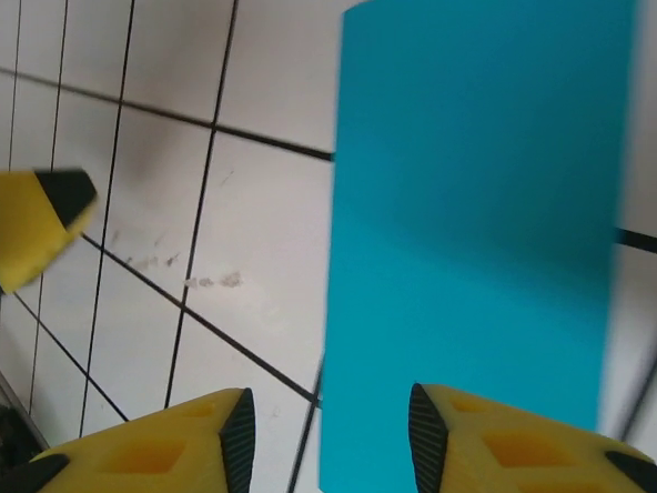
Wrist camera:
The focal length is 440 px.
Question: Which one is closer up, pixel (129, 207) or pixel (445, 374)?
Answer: pixel (445, 374)

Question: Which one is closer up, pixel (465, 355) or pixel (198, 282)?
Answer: pixel (465, 355)

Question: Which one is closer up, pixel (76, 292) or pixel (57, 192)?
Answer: pixel (57, 192)

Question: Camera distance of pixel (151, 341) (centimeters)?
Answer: 26.8 centimeters

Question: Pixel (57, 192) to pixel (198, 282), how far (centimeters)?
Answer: 8.0 centimeters

